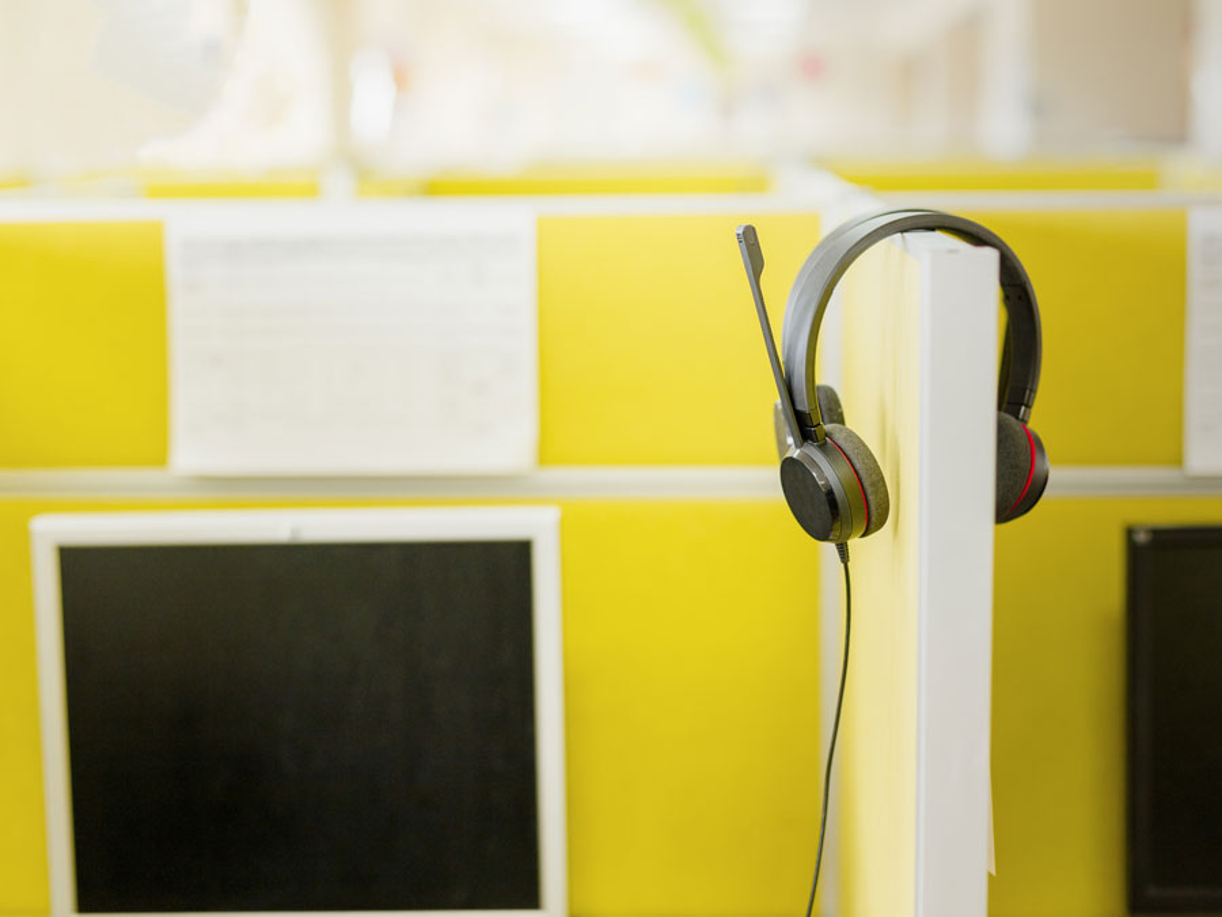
The width across the headset headband works out to 14.8 cm.
The true width of the black headset at [818, 413] is 15.3 cm.
The real width of the white paper sheet at [353, 338] is roughly 26.9 cm.
From the foam ear cushion at [864, 474] to the headset headband at [849, 253] it is 12.9 cm.
